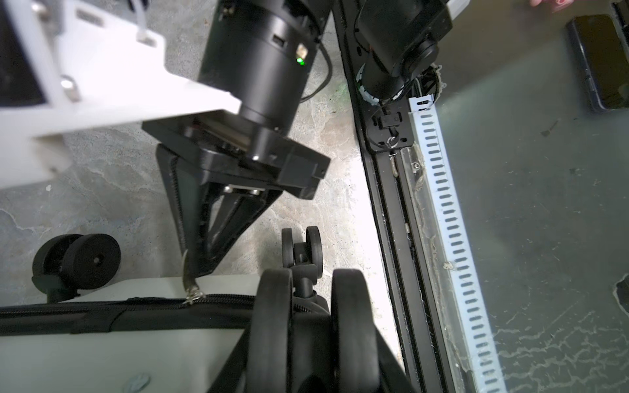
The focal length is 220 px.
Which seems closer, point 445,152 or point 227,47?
point 227,47

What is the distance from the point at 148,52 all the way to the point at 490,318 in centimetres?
43.5

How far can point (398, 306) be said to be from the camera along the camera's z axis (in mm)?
307

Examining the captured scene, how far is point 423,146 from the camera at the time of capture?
0.331 m

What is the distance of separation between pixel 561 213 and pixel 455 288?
0.195m

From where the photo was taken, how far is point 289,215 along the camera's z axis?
0.317 m

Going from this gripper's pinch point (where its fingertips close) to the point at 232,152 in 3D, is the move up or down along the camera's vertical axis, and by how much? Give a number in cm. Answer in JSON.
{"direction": "up", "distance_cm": 7.2}

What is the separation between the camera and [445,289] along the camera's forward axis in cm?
30.9

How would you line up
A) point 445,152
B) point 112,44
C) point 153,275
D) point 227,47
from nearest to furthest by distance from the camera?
point 112,44, point 227,47, point 153,275, point 445,152

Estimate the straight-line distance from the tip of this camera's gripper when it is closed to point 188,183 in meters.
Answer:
0.086

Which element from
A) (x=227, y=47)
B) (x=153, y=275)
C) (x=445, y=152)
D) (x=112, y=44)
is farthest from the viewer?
(x=445, y=152)

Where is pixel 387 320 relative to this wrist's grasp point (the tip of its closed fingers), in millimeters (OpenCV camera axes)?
(106, 109, 212)

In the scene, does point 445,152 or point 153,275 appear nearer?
point 153,275

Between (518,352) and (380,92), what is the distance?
38.7 centimetres

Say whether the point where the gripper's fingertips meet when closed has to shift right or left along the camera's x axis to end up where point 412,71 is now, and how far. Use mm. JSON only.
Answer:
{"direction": "right", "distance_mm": 109}

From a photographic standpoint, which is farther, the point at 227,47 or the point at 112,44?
the point at 227,47

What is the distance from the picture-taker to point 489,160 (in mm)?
332

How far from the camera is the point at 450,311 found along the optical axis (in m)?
0.306

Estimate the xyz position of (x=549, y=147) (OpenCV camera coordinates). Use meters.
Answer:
(0.366, -0.074, 0.337)

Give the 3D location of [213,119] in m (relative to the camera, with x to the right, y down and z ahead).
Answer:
(-0.046, -0.035, 0.104)

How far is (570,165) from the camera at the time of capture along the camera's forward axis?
13.16 inches

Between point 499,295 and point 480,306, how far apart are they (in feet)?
0.103

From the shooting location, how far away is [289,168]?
0.108 metres

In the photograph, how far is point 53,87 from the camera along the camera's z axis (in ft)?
0.197

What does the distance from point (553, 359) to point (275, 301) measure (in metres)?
0.453

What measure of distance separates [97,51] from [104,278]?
0.301 meters

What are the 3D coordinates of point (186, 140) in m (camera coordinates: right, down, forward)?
(-0.058, -0.026, 0.103)
